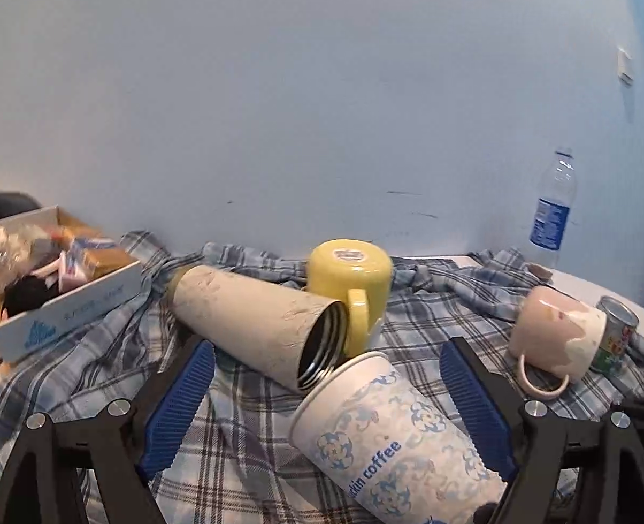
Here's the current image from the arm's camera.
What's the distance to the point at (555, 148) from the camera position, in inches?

Depth: 21.1 in.

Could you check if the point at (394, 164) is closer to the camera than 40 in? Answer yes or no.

Yes

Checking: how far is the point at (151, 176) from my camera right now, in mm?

404 mm, roughly.

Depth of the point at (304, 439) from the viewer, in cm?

Around 16.3 cm.

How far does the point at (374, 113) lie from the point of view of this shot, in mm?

Looks like 440 mm.

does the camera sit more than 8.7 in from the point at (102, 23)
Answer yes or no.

Yes

